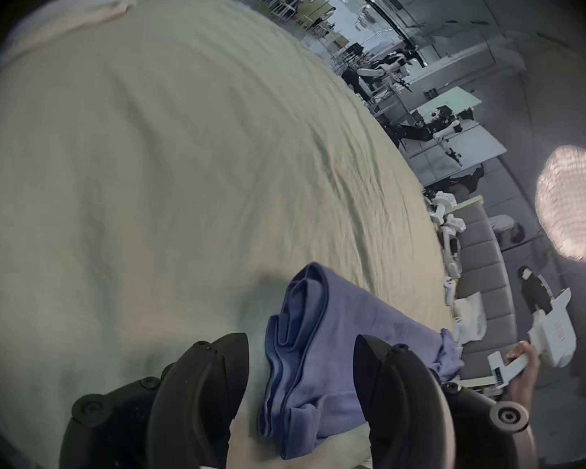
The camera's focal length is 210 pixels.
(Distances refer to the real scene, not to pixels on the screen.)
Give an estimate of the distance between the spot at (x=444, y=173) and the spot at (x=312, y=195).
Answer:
3.171 metres
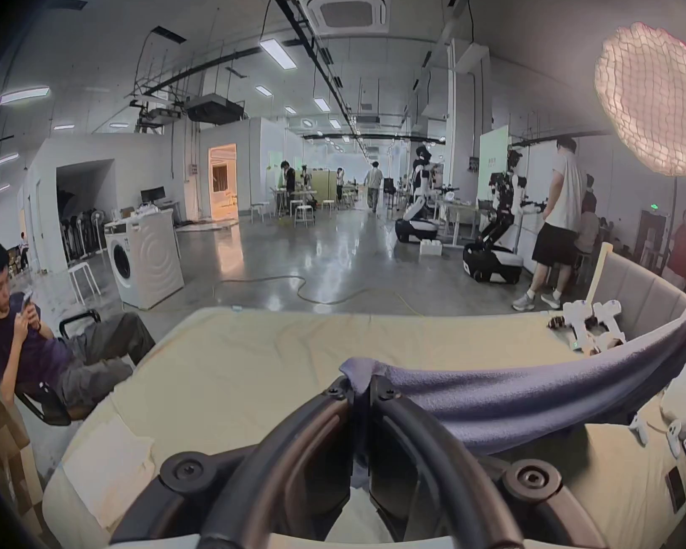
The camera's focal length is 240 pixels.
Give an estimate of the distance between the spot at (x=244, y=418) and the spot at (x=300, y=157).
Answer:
7.105 metres
